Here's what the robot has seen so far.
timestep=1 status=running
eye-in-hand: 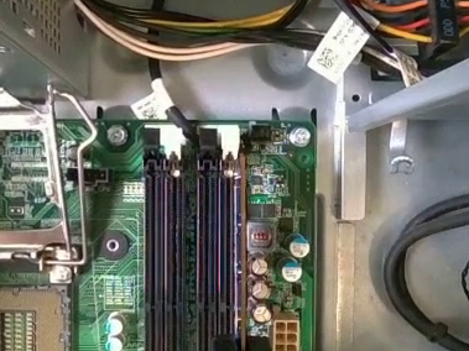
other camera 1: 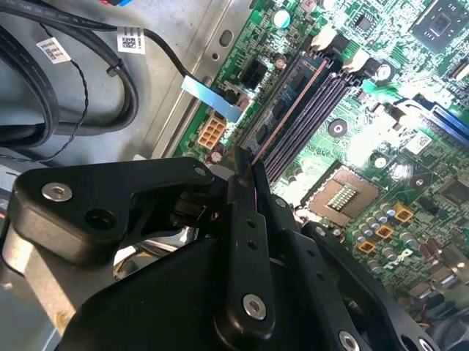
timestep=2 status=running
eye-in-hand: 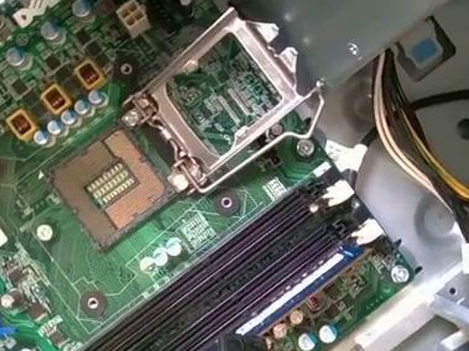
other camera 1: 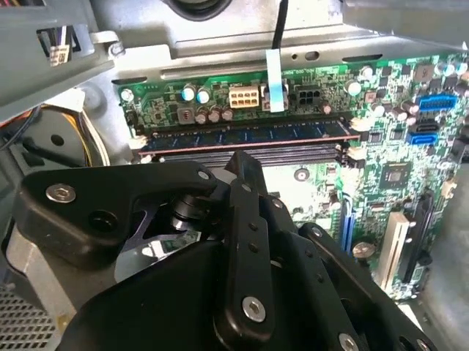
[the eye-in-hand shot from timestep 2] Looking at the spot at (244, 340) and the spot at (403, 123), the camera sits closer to the spot at (244, 340).
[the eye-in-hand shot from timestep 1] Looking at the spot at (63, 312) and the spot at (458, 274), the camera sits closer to the spot at (63, 312).
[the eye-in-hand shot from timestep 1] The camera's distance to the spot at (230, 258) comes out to 18.6 centimetres.
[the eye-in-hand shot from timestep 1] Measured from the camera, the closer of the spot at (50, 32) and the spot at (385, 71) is the spot at (50, 32).
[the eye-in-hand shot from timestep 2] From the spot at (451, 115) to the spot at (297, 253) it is 10.1 centimetres.
